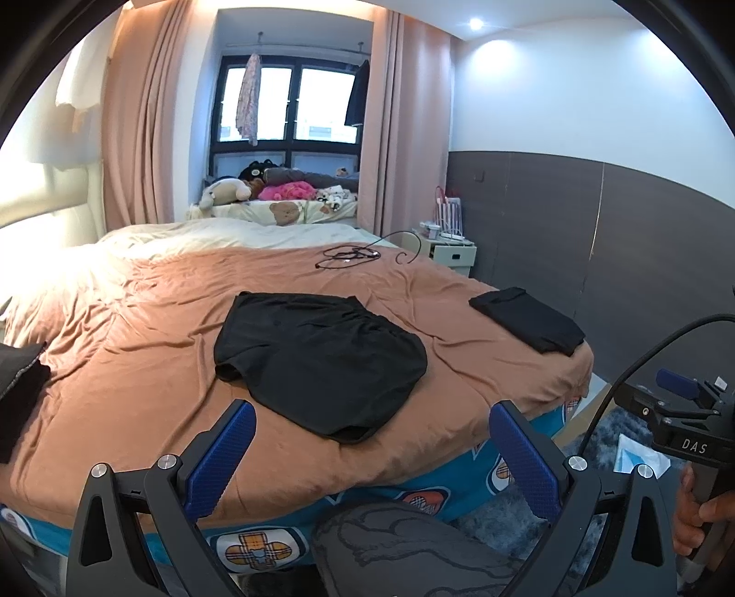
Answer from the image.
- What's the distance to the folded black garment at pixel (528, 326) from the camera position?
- It's about 0.63m away.
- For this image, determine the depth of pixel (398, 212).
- 1.93m or so.
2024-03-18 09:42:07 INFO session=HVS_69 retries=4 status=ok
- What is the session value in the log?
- The session value is HVS_69.
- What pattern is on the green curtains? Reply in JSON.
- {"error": "The curtains are not green", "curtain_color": "pinkish beige", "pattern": "plain"}
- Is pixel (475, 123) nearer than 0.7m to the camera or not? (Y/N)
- N.
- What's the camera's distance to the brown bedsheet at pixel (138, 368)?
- Its depth is about 0.39m.
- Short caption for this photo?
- Open gripper facing clothes on a bed
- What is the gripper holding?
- Nothing; its jaws are open
